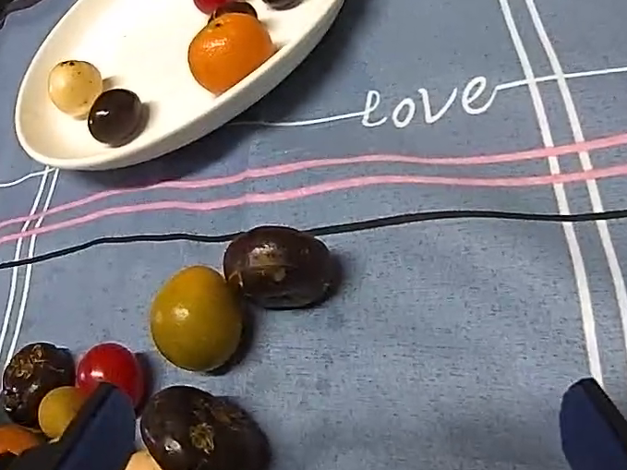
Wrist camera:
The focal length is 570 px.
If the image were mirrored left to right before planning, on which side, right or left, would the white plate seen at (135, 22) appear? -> right
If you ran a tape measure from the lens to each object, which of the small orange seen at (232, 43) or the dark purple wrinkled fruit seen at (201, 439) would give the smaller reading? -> the dark purple wrinkled fruit
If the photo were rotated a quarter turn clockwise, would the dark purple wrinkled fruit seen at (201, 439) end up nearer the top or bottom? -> top
